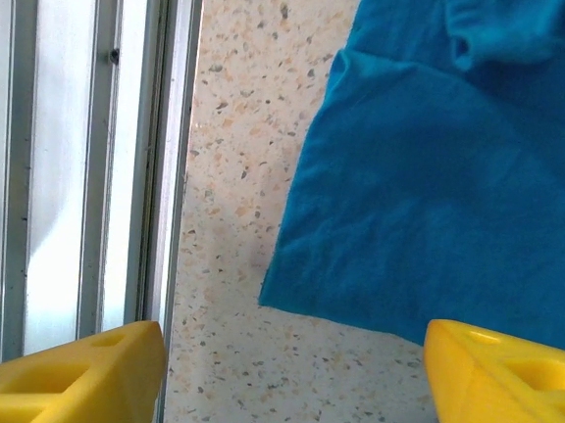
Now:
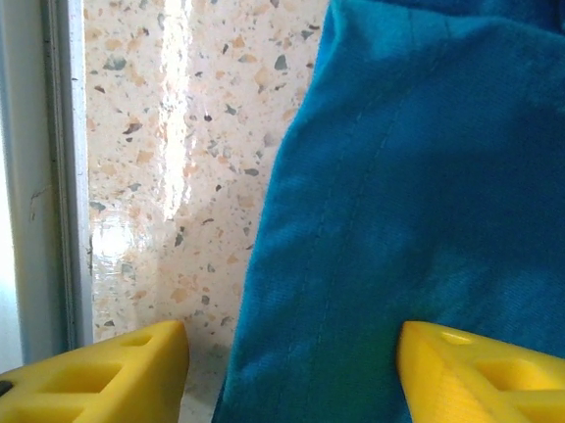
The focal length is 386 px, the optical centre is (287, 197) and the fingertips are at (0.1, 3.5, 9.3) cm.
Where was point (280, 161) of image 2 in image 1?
[310, 129]
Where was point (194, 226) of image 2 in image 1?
[254, 166]
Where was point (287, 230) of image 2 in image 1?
[313, 169]
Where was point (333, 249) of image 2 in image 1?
[336, 183]
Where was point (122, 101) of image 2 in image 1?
[217, 89]
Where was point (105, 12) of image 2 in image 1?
[213, 39]
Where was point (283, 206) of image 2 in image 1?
[311, 155]
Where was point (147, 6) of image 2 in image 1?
[238, 38]
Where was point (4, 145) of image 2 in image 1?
[138, 113]
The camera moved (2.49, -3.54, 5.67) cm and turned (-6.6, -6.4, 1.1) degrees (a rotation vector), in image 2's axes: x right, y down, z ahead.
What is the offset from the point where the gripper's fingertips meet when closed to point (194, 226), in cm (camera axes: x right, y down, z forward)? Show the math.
In image 1: (254, 166)
Lens distortion: small
Corrected for the turn = (254, 166) rotated by (6.6, 6.4, -1.1) degrees = (296, 121)
Parallax in y = 121 - 226 = -105 px
Pixels from centre = 121 - 197 = -76 px
Depth = (focal length * move down - pixels from centre * move ahead) / parallax = (386 * (-3.54) - (-76) * 5.67) / (-105) = (-1366.44 - (-430.92)) / (-105) = -935.52 / (-105) = 8.9 cm
Right of the camera = (x - centre x) * depth / focal length = (194 - 287) * 8.9 / 386 = -2.1 cm
Down from the camera = (y - centre y) * depth / focal length = (226 - 197) * 8.9 / 386 = 0.7 cm
Offset = (right, down, depth) - fingertips = (-2.1, 0.7, 8.9) - (0.1, 3.5, 9.3) = (-2.2, -2.8, -0.4) cm
Between the fingers? no
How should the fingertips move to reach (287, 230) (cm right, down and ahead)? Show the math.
In image 1: (313, 169)
Lens distortion: small
Corrected for the turn = (313, 169) rotated by (6.6, 6.4, -1.1) degrees = (357, 122)
Parallax in y = 122 - 230 = -108 px
Pixels from centre = 122 - 197 = -75 px
Depth = (focal length * move down - pixels from centre * move ahead) / parallax = (386 * (-3.54) - (-75) * 5.67) / (-108) = (-1366.44 - (-425.25)) / (-108) = -941.19 / (-108) = 8.7 cm
Right of the camera = (x - centre x) * depth / focal length = (287 - 287) * 8.7 / 386 = 0.0 cm
Down from the camera = (y - centre y) * depth / focal length = (230 - 197) * 8.7 / 386 = 0.7 cm
Offset = (right, down, depth) - fingertips = (0.0, 0.7, 8.7) - (0.1, 3.5, 9.3) = (-0.1, -2.8, -0.6) cm
Between the fingers? no
